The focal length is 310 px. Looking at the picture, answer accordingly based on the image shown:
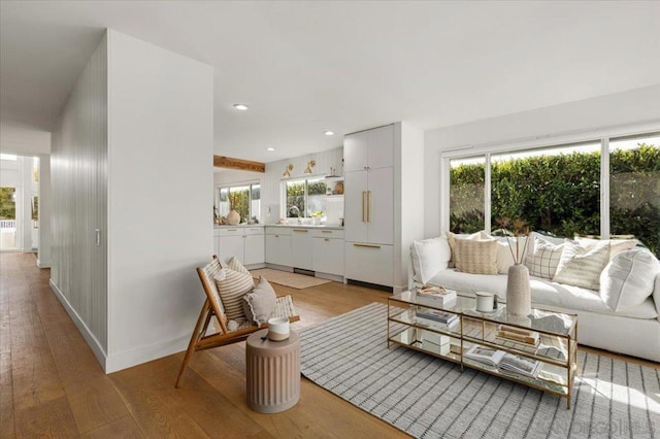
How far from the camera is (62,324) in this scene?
10.1 ft

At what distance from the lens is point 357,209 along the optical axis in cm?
475

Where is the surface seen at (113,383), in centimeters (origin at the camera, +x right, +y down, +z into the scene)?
(-139, 106, 201)

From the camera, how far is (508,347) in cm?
202

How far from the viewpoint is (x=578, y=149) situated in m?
3.53

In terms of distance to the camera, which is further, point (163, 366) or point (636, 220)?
point (636, 220)

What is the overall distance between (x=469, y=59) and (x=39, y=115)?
5.16 meters

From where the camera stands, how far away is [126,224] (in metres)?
2.22

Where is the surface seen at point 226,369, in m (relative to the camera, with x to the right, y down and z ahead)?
(-0.74, 1.07, 2.21)

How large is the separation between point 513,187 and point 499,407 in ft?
9.76

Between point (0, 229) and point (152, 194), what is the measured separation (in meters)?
10.4

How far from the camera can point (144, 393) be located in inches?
75.4

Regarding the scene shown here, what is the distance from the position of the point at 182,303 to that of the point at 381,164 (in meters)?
3.11

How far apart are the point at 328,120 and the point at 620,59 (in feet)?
9.51

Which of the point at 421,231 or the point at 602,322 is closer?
the point at 602,322

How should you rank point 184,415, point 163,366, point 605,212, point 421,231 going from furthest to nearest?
point 421,231
point 605,212
point 163,366
point 184,415

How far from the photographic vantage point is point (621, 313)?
241cm

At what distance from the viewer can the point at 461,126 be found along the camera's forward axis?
4.34m

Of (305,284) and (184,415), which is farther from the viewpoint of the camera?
(305,284)

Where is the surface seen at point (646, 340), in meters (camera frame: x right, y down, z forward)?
(2.36, 0.90, 2.32)

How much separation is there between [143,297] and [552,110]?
4.54 metres

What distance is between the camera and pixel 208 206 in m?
2.68

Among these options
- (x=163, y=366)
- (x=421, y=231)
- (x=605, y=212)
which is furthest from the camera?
(x=421, y=231)
